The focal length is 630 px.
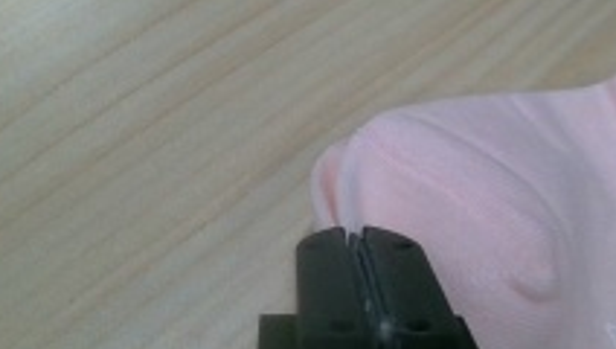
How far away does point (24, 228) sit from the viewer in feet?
0.460

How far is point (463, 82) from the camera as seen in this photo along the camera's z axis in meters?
0.170

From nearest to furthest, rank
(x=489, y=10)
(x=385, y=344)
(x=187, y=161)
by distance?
1. (x=385, y=344)
2. (x=187, y=161)
3. (x=489, y=10)

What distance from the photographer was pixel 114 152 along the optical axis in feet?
0.498

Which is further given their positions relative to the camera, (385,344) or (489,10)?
(489,10)

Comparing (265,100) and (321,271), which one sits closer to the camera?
(321,271)

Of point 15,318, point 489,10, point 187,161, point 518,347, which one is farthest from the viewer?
point 489,10

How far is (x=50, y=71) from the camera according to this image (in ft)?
0.532

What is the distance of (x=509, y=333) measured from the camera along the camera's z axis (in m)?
0.105

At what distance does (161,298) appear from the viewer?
0.134 meters

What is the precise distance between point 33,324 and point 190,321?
0.033 m

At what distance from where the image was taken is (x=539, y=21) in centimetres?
18.3

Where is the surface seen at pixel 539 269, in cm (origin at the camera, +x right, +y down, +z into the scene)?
(4.1, 1.7, 11.1)

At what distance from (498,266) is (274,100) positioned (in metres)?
0.075

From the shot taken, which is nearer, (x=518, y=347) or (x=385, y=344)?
(x=385, y=344)

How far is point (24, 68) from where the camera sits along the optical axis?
0.531 ft

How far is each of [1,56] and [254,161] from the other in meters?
0.071

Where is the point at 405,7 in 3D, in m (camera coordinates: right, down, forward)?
(0.027, -0.046, 0.182)

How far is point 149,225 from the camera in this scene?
0.469ft

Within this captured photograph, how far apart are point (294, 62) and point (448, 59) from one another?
1.63 inches

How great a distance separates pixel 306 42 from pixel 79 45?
0.059 m

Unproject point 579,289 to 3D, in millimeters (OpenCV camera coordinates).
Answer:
(52, 22, 120)
